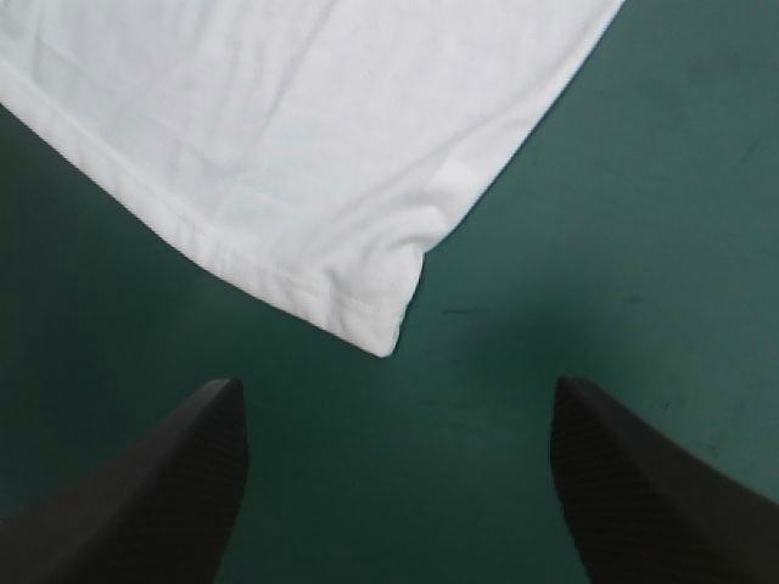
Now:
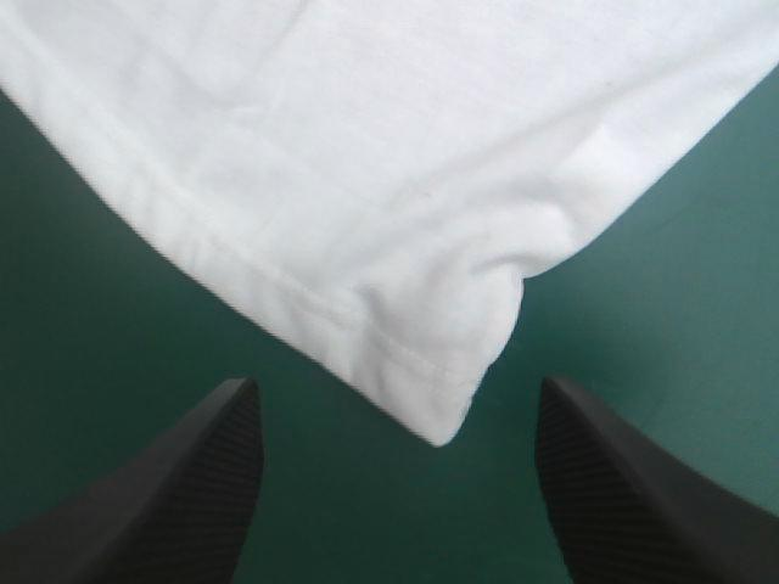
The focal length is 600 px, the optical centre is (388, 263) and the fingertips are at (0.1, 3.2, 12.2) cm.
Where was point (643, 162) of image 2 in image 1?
[478, 174]
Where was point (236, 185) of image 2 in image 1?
[245, 220]
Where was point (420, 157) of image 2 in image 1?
[351, 189]
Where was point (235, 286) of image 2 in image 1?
[250, 280]
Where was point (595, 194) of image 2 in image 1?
[454, 196]
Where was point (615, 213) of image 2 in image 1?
[468, 206]
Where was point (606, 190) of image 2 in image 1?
[460, 194]
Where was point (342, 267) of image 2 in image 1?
[311, 259]
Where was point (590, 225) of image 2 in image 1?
[455, 215]
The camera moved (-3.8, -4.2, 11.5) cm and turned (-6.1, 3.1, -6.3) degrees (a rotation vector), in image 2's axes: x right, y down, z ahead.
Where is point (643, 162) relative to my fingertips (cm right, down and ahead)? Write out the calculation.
In image 1: (478, 174)
Lens distortion: small
With the camera's turn undone = (478, 174) rotated by (6.1, -3.1, 6.3) degrees = (459, 117)
Disparity in x = 459 − 643 = -184 px
Pixels from centre = 459 − 388 = 71 px
Depth = (focal length × move right − pixels from centre × move ahead) / disparity = (600 × (-3.8) − 71 × 11.5) / (-184) = (-2280 − 816.5) / (-184) = -3096.5 / (-184) = 16.8 cm
Right of the camera = (x − centre x) × depth / focal length = (643 − 388) × 16.8 / 600 = 7.1 cm
Down from the camera = (y − centre y) × depth / focal length = (162 − 263) × 16.8 / 600 = -2.8 cm
From the fingertips = (right, down, depth) − fingertips = (7.1, -2.8, 16.8) − (0.1, 3.2, 12.2) = (7.0, -6.0, 4.6) cm
Would closing now pinch that exact spot? no
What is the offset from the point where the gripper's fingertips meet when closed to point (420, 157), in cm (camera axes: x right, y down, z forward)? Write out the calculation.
In image 1: (351, 189)
Lens distortion: small
With the camera's turn undone = (351, 189) rotated by (6.1, -3.1, 6.3) degrees = (329, 117)
Disparity in x = 329 − 420 = -91 px
Pixels from centre = 329 − 388 = -59 px
Depth = (focal length × move right − pixels from centre × move ahead) / disparity = (600 × (-3.8) − (-59) × 11.5) / (-91) = (-2280 − (-678.5)) / (-91) = -1601.5 / (-91) = 17.6 cm
Right of the camera = (x − centre x) × depth / focal length = (420 − 388) × 17.6 / 600 = 0.9 cm
Down from the camera = (y − centre y) × depth / focal length = (157 − 263) × 17.6 / 600 = -3.1 cm
From the fingertips = (right, down, depth) − fingertips = (0.9, -3.1, 17.6) − (0.1, 3.2, 12.2) = (0.8, -6.3, 5.4) cm
Would closing now pinch that exact spot? no
